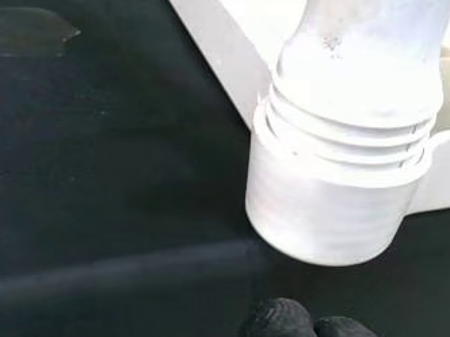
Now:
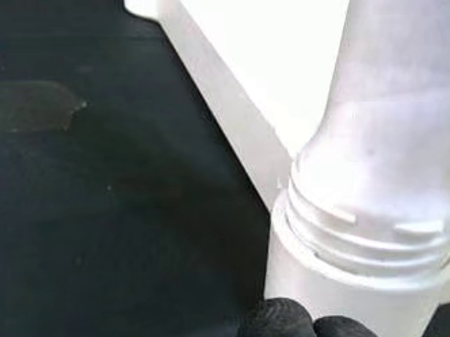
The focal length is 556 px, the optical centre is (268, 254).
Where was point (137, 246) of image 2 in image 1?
[130, 168]
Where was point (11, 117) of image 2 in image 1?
[3, 41]
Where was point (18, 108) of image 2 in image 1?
[10, 34]
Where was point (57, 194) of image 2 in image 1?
[50, 116]
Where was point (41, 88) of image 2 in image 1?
[33, 15]
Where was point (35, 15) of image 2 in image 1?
out of view
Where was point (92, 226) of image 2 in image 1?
[86, 148]
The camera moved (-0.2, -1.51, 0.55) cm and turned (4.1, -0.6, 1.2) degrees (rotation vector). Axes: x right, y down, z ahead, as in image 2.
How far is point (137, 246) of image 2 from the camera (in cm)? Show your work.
Same point in image 1: (130, 168)
Lens distortion: small
With the camera's turn undone = (130, 168) rotated by (-4.1, 0.6, -1.2) degrees = (136, 211)
Disparity in y = 211 - 246 = -35 px
Pixels from centre = 211 - 254 = -43 px
Depth = (focal length * move down - pixels from centre * move ahead) / disparity = (556 * (-1.51) - (-43) * 0.55) / (-35) = (-839.56 - (-23.65)) / (-35) = -815.91 / (-35) = 23.3 cm
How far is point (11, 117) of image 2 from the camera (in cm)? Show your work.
Same point in image 1: (3, 41)
Lens distortion: small
With the camera's turn undone = (3, 41) rotated by (-4.1, 0.6, -1.2) degrees = (12, 92)
Disparity in y = 92 - 117 = -25 px
Pixels from centre = 92 - 254 = -162 px
Depth = (focal length * move down - pixels from centre * move ahead) / disparity = (556 * (-1.51) - (-162) * 0.55) / (-25) = (-839.56 - (-89.1)) / (-25) = -750.46 / (-25) = 30.0 cm
